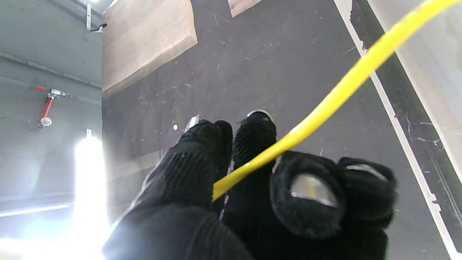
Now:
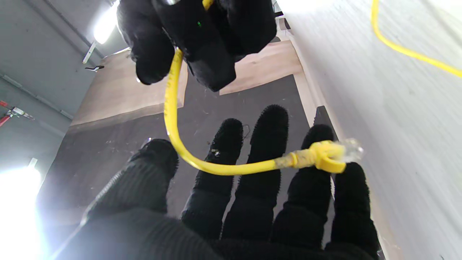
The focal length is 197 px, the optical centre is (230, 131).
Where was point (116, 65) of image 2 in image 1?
[117, 18]
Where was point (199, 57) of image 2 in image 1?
moved
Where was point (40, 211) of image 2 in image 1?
[110, 167]
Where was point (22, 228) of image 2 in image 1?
[102, 182]
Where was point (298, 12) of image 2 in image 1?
out of view
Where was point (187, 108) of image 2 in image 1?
[202, 43]
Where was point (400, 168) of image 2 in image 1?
out of view
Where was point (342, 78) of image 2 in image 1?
out of view
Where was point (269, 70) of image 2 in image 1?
out of view
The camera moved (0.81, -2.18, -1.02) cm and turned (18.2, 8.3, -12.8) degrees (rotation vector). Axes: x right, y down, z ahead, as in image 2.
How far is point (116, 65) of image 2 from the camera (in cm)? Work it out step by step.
Same point in image 1: (117, 18)
Lens distortion: small
Without the rotation = (117, 18) rotated by (-18.2, -8.3, 12.8) degrees = (116, 62)
Disparity in y = 62 - 65 = -3 px, too small to triangulate
Estimated depth ≈ 114.7 cm
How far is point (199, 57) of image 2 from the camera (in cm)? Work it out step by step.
Same point in image 1: it moved, so can't triangulate
Estimated depth ≈ 11.1 cm
